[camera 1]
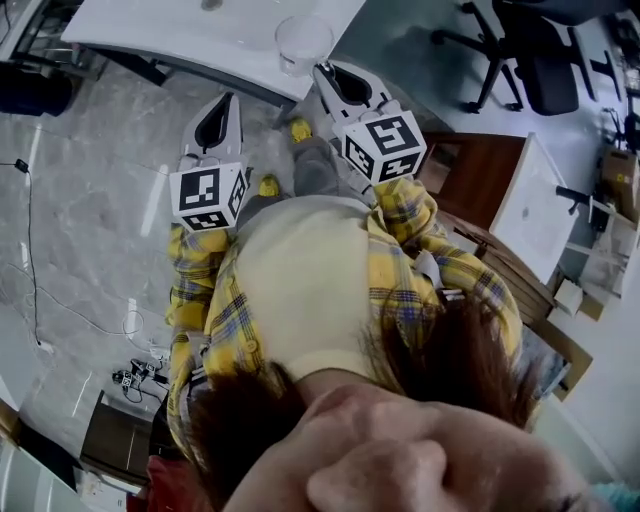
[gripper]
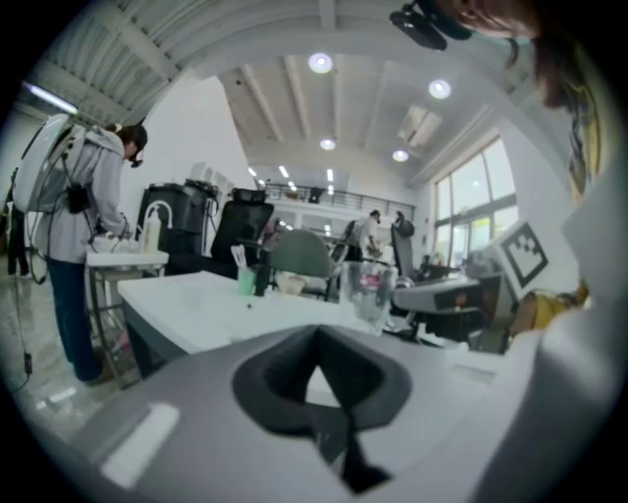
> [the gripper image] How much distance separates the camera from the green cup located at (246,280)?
0.49 m
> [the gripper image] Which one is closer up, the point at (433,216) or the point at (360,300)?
the point at (360,300)
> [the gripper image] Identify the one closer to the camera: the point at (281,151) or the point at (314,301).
the point at (314,301)
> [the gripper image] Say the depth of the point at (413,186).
5.82 m
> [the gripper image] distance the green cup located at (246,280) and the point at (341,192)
6.47 m
